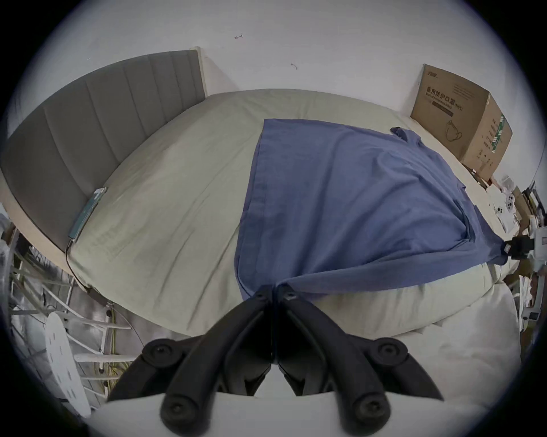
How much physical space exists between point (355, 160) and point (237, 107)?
0.51m

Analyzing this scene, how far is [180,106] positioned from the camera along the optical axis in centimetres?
58.8

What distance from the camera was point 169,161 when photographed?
0.30 m

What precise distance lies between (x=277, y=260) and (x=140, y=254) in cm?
18.6

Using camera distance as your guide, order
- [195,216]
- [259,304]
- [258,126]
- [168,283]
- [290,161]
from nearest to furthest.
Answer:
[259,304], [168,283], [195,216], [290,161], [258,126]

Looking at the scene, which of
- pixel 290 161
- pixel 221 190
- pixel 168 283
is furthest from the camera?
pixel 290 161

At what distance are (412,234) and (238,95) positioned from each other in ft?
3.16

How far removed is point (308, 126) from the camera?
0.39 meters

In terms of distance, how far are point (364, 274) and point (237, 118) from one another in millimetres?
517

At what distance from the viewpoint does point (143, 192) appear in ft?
0.81

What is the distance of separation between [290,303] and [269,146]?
30.9cm

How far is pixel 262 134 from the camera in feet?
1.16

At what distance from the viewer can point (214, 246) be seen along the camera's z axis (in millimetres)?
180

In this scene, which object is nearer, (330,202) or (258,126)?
(330,202)

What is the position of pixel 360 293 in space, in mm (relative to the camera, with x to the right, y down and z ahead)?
(95, 81, 148)

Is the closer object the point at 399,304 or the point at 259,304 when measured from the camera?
the point at 259,304

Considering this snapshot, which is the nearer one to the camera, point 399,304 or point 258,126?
point 399,304

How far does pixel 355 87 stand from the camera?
2.437 feet

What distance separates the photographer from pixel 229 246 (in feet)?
0.59

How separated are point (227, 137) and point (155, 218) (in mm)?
254

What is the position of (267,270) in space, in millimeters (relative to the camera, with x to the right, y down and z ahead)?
(-6, 53, 163)

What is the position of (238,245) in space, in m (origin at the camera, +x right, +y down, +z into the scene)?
(-0.041, 0.030, 0.181)

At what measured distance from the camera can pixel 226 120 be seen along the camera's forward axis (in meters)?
0.44
